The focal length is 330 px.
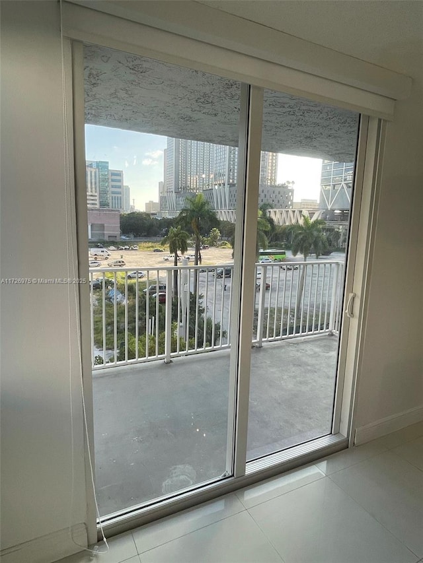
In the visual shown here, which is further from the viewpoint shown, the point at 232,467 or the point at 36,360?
the point at 232,467

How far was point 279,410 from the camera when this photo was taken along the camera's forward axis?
94.1 inches

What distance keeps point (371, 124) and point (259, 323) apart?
4.31 ft

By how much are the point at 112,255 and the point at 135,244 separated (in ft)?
0.39

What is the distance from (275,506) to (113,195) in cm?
172

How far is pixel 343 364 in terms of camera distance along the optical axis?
7.04 ft

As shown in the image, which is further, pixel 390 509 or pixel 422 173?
pixel 422 173

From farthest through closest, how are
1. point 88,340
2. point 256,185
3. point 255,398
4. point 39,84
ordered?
point 255,398 > point 256,185 > point 88,340 > point 39,84

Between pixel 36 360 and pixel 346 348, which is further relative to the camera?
pixel 346 348

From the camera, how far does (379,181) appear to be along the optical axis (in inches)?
74.8

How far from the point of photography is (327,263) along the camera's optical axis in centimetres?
238

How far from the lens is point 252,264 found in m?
1.64

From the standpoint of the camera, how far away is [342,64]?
1567 millimetres

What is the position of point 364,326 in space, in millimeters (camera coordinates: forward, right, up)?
(2047, 943, -277)

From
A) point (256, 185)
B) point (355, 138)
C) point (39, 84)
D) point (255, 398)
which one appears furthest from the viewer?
point (255, 398)

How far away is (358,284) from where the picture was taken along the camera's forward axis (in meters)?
2.01

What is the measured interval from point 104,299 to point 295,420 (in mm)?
1540

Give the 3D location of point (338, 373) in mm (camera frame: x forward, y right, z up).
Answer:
(2158, 823, -597)

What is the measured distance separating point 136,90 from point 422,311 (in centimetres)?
224

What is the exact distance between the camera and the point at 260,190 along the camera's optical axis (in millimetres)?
1653

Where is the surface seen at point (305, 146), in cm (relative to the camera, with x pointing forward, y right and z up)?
(182, 51, 74)

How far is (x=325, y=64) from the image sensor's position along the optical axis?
152 centimetres

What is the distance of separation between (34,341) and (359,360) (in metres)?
1.82
